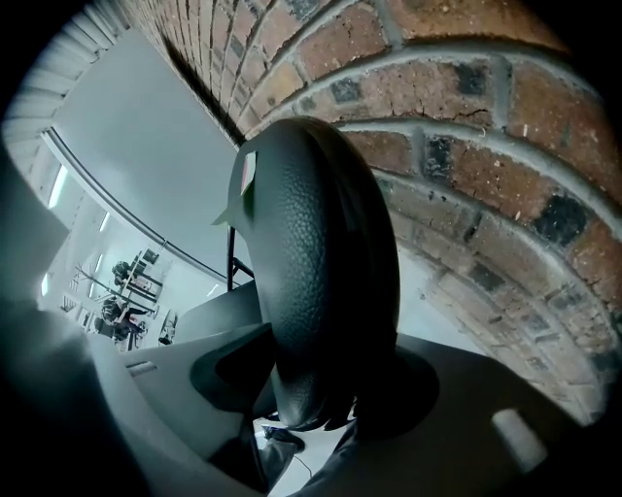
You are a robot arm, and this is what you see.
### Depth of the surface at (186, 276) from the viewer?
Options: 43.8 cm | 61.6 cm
61.6 cm

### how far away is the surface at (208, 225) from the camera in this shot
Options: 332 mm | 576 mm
576 mm

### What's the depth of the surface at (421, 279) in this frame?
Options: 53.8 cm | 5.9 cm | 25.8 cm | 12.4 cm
25.8 cm

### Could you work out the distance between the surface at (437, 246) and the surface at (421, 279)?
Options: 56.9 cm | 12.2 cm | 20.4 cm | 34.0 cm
12.2 cm

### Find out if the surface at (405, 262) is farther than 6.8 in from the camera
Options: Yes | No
Yes

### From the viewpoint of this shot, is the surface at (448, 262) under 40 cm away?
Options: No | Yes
Yes

